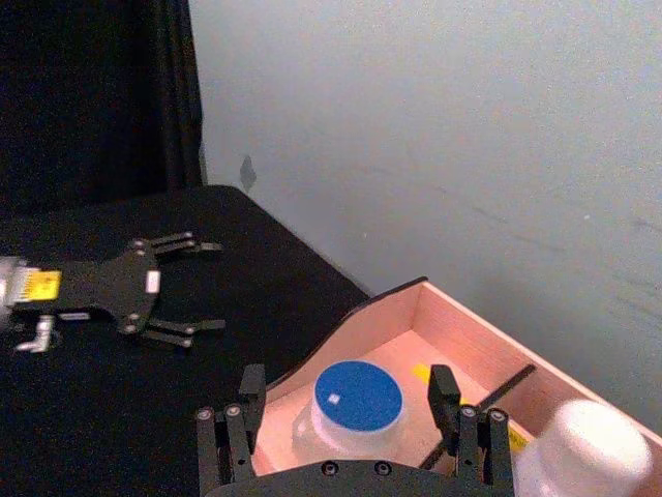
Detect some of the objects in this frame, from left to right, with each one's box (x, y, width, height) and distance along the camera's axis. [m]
1. black curtain: [0, 0, 202, 214], 0.762 m
2. white bottle: [293, 360, 110, 104], 0.223 m
3. white bottle blue lid: [314, 360, 89, 74], 0.231 m
4. white bottle: [514, 400, 138, 97], 0.163 m

